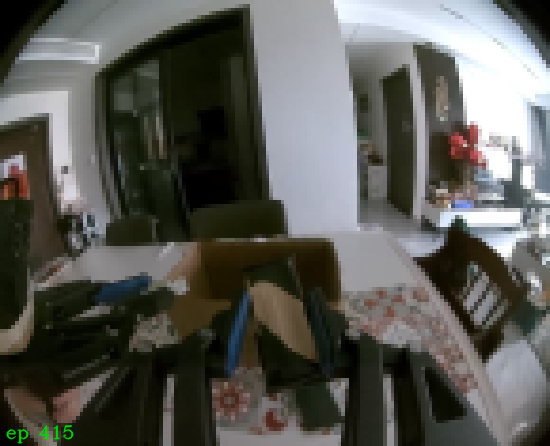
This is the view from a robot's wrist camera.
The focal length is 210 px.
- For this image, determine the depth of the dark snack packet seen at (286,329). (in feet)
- 0.3 ft.
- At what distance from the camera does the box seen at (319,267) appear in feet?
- 1.1 ft.
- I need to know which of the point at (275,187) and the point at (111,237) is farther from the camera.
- The point at (275,187).
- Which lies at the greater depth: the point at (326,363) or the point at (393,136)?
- The point at (393,136).
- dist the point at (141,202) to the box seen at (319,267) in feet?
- 6.2 ft.
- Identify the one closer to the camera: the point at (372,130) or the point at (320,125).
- The point at (320,125).
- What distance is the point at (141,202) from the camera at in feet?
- 5.4 ft.
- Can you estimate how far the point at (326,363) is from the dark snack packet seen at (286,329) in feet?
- 0.1 ft.
